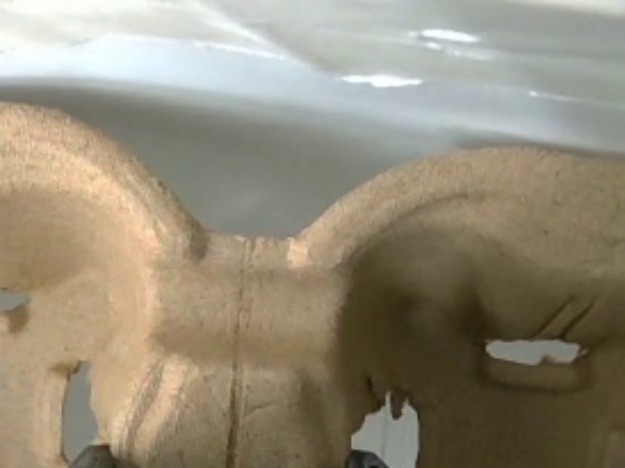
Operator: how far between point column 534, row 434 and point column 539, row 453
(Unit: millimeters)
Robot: 4
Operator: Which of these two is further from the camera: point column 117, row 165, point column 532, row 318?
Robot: point column 532, row 318
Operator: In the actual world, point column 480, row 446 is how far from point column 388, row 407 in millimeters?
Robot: 19
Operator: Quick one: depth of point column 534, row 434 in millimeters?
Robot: 171
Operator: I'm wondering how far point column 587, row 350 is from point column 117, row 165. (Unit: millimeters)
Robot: 93
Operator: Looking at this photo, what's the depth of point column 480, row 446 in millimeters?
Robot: 171
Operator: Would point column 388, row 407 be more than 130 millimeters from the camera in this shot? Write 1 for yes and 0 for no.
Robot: 1
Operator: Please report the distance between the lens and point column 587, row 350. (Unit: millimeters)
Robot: 170
